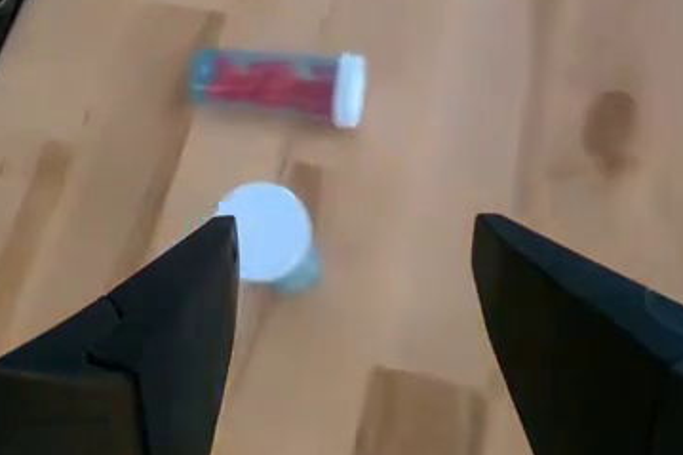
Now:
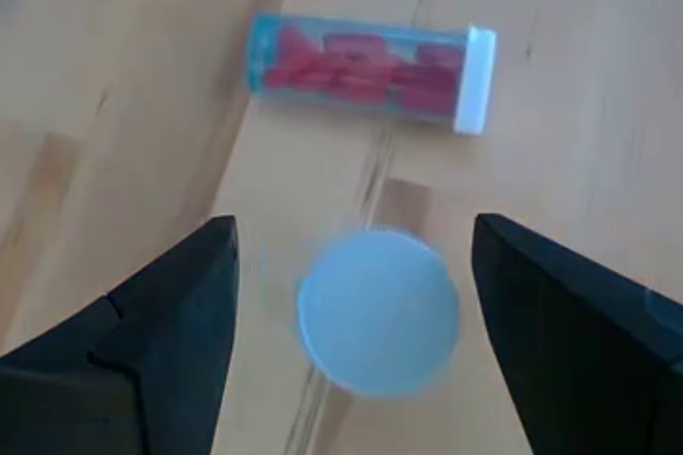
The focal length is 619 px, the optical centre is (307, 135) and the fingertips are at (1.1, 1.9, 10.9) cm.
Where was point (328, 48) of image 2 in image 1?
[251, 72]
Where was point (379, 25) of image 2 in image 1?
[288, 53]
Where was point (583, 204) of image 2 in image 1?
[428, 174]
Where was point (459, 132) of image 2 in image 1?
[338, 128]
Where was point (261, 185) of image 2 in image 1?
[205, 171]
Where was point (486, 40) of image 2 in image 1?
[354, 63]
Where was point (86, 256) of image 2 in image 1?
[78, 235]
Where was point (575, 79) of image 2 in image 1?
[424, 87]
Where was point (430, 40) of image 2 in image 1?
[321, 63]
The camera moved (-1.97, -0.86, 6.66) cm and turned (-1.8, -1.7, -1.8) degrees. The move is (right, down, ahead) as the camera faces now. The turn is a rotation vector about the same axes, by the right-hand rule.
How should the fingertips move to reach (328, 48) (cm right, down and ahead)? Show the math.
Same point in image 1: (251, 72)
Lens distortion: small
Without the rotation = (251, 72) rotated by (1.8, 1.7, 1.8) degrees = (272, 51)
Shift in x = 272 - 328 = -56 px
Pixels from centre = 272 - 307 = -35 px
Depth = (focal length * move right - pixels from centre * move ahead) / shift = (619 * (-1.97) - (-35) * 6.66) / (-56) = (-1219.43 - (-233.1)) / (-56) = -986.33 / (-56) = 17.6 cm
Right of the camera = (x - centre x) * depth / focal length = (328 - 307) * 17.6 / 619 = 0.6 cm
Down from the camera = (y - centre y) * depth / focal length = (48 - 135) * 17.6 / 619 = -2.5 cm
Offset = (right, down, depth) - fingertips = (0.6, -2.5, 17.6) - (1.1, 1.9, 10.9) = (-0.5, -4.4, 6.7) cm
If I closed now, would that point be between the fingertips? no
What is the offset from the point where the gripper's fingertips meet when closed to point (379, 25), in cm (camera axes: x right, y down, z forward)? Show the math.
Same point in image 1: (288, 53)
Lens distortion: small
Without the rotation = (288, 53) rotated by (1.8, 1.7, 1.8) degrees = (309, 33)
Shift in x = 309 - 379 = -70 px
Pixels from centre = 309 - 307 = 2 px
Depth = (focal length * move right - pixels from centre * move ahead) / shift = (619 * (-1.97) - 2 * 6.66) / (-70) = (-1219.43 - 13.32) / (-70) = -1232.75 / (-70) = 17.6 cm
Right of the camera = (x - centre x) * depth / focal length = (379 - 307) * 17.6 / 619 = 2.0 cm
Down from the camera = (y - centre y) * depth / focal length = (25 - 135) * 17.6 / 619 = -3.1 cm
Offset = (right, down, depth) - fingertips = (2.0, -3.1, 17.6) - (1.1, 1.9, 10.9) = (0.9, -5.0, 6.7) cm
If I closed now, would that point be between the fingertips? no
